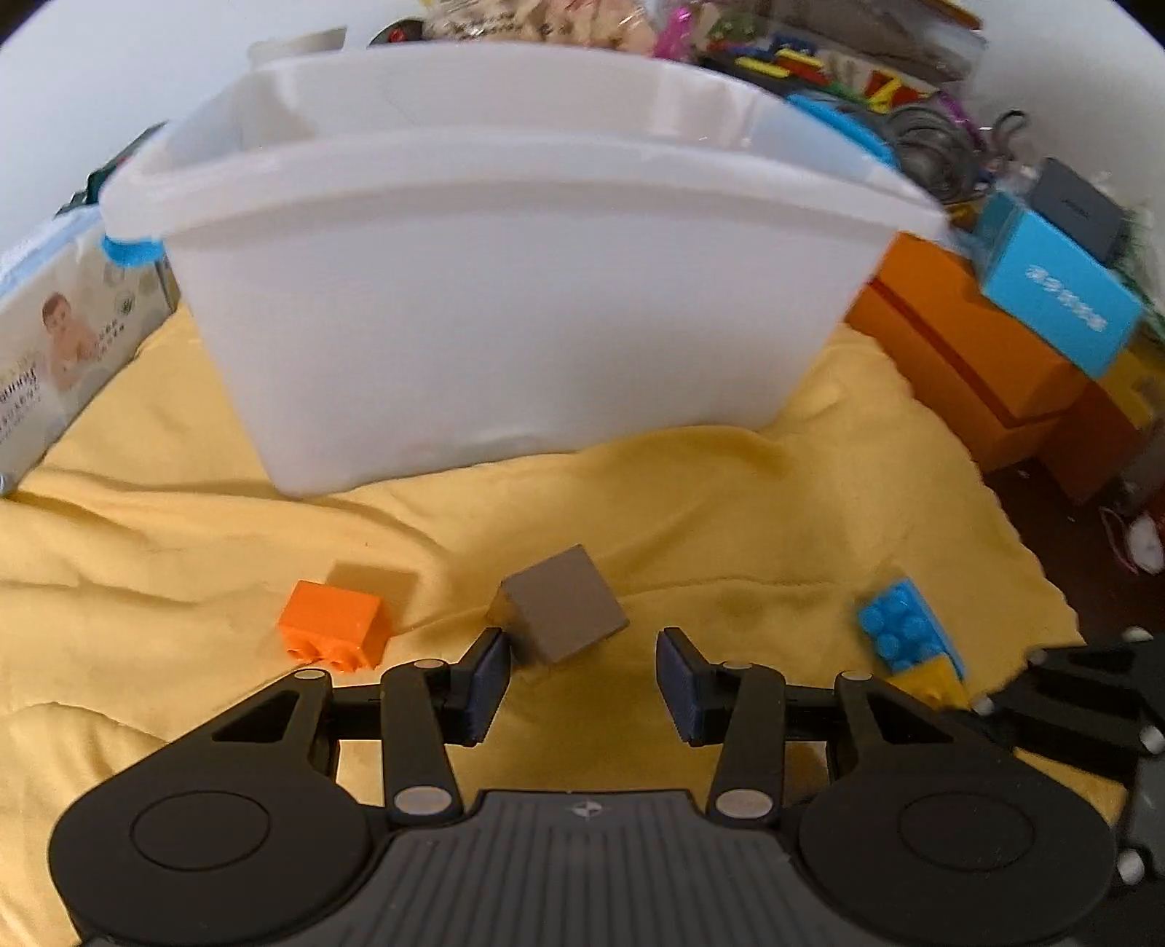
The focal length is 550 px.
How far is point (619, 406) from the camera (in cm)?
20.2
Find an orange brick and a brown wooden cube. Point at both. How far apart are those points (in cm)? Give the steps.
Orange brick: pixel (332, 632), depth ≈ 14.5 cm
Brown wooden cube: pixel (561, 612), depth ≈ 14.8 cm
Gap in the image plane ≈ 6.8 cm
Depth gap = 14.8 − 14.5 = 0.3 cm
Straight-line distance = √(gap in the image plane² + depth gap²) = √(6.8² + 0.3²) = 6.8 cm
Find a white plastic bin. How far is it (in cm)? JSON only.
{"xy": [509, 307], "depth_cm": 14.4}
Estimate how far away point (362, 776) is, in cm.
13.4
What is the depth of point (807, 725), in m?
0.090
